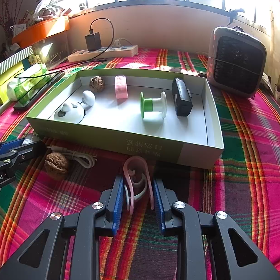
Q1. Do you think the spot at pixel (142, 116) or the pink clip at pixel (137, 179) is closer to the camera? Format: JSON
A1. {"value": "pink clip at pixel (137, 179)"}

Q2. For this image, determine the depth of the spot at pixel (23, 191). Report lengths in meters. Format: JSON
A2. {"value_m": 0.116}

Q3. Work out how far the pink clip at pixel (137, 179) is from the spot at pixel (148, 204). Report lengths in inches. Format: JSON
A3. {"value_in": 1.0}

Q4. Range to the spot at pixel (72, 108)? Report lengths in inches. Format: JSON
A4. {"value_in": 6.8}

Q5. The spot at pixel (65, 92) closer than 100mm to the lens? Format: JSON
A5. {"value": false}

